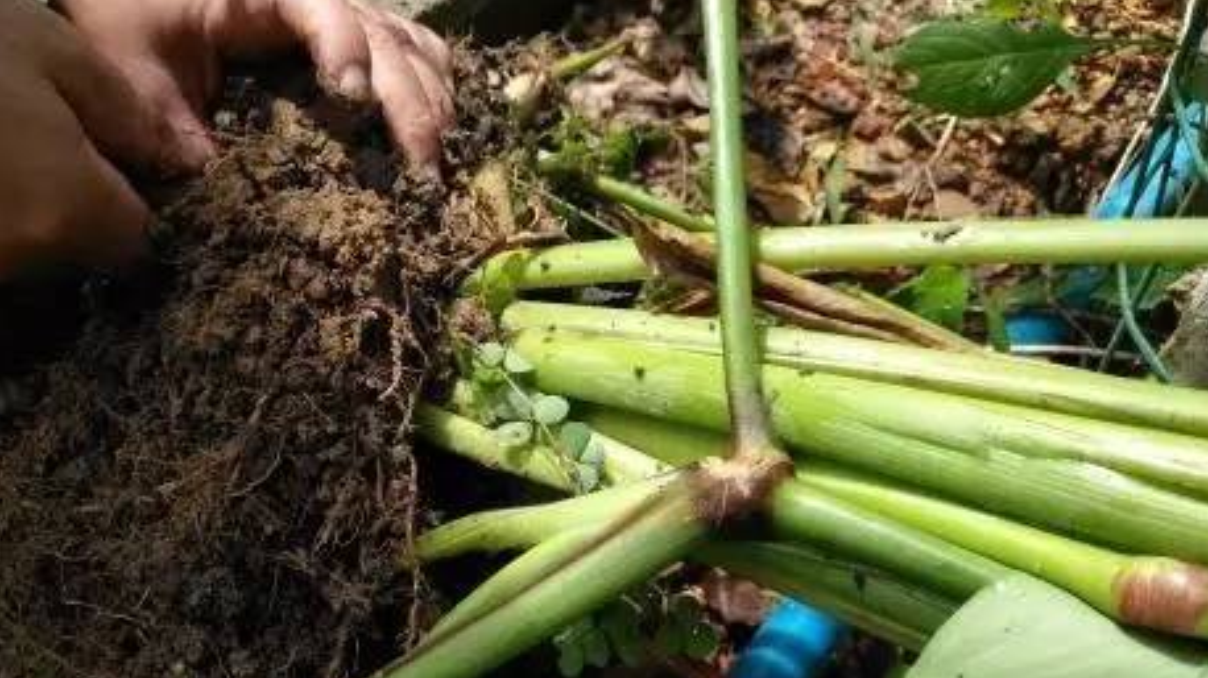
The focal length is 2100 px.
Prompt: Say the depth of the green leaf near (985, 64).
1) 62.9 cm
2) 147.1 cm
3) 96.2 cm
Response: 1) 62.9 cm

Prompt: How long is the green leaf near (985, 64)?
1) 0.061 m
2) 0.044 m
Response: 1) 0.061 m

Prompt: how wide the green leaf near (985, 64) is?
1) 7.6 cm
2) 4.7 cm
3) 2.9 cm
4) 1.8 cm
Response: 3) 2.9 cm

